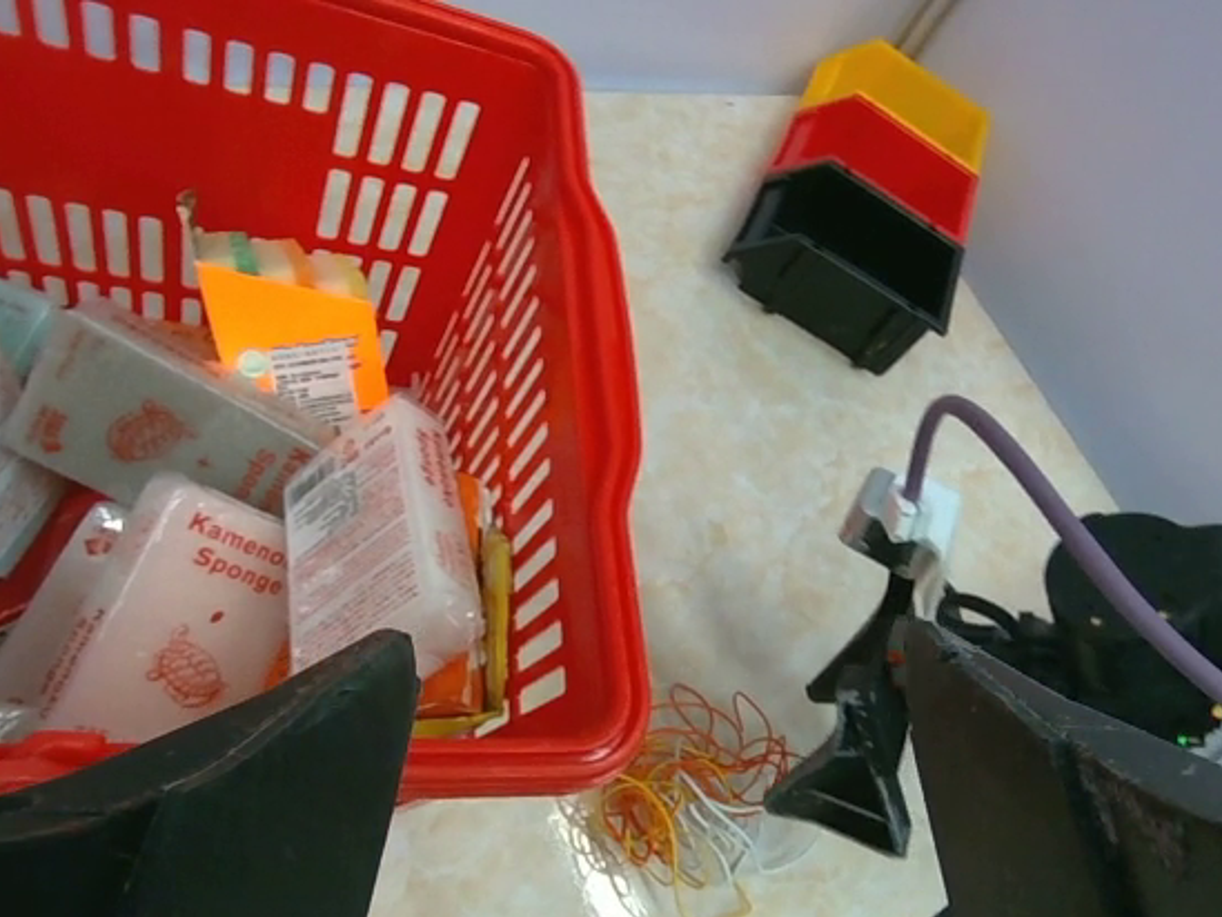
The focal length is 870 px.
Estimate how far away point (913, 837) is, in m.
0.554
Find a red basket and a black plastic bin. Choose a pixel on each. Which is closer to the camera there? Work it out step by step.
Red basket: at (399, 134), depth ≈ 38.1 cm
Black plastic bin: at (833, 257), depth ≈ 66.3 cm
Compare the depths: 38.1 < 66.3
Closer: red basket
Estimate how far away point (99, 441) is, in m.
0.347
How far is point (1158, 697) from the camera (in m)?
0.328
